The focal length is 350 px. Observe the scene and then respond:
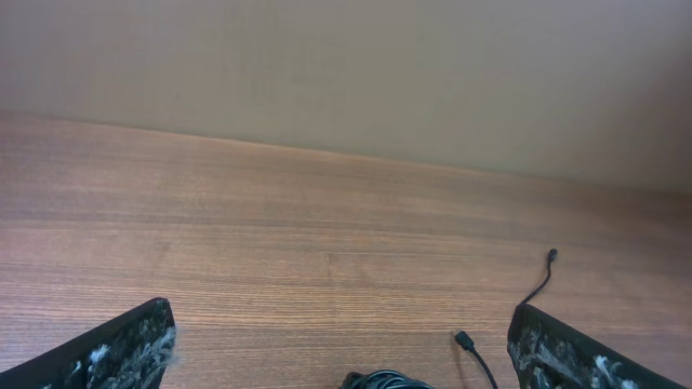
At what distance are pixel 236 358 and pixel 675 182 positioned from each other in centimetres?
99.6

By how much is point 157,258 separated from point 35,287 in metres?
0.089

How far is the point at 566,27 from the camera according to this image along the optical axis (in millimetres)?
584

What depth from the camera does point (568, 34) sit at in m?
0.589

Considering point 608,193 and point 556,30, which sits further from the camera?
point 608,193

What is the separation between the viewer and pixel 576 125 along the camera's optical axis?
682 millimetres

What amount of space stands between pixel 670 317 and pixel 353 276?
38.0 cm

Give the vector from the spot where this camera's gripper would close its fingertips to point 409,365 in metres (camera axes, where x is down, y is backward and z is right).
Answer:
(0.106, -0.190, 0.052)

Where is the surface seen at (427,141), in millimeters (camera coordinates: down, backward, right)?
(-102, -657, 151)

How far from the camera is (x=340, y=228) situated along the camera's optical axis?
43.1 centimetres

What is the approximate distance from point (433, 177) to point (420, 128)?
0.097m

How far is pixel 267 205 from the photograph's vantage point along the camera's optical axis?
0.443 metres

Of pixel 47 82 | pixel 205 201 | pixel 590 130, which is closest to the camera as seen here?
pixel 205 201

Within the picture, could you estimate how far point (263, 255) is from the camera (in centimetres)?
36.5

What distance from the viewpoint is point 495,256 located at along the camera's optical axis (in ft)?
1.455

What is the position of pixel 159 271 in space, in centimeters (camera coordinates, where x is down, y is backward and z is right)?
(7.0, -31.8, -17.1)

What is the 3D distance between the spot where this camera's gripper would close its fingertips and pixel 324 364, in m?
0.203

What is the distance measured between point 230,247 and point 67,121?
15.36 inches

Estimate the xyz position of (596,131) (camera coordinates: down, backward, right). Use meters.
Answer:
(-0.129, -0.695, 0.500)

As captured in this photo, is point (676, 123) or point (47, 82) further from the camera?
point (676, 123)

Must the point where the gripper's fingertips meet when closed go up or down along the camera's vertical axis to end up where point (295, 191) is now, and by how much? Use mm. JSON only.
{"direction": "up", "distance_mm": 39}

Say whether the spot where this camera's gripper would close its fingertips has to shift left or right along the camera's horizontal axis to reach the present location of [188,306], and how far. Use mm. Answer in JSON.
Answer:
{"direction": "left", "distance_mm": 132}

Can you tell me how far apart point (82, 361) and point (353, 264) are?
32.5 cm

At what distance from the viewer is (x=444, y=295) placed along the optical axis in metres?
0.364

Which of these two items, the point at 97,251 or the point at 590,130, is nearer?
the point at 97,251

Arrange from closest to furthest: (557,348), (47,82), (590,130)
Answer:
(557,348) < (47,82) < (590,130)

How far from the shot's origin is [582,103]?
66.0cm
